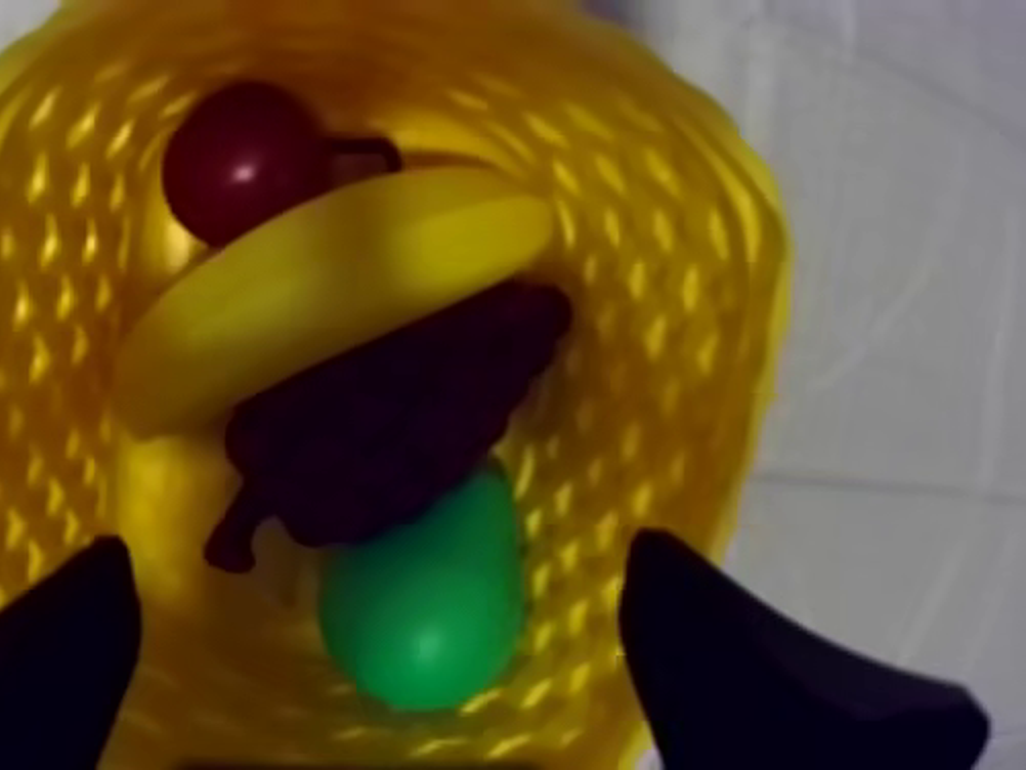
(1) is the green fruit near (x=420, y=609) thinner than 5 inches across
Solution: Yes
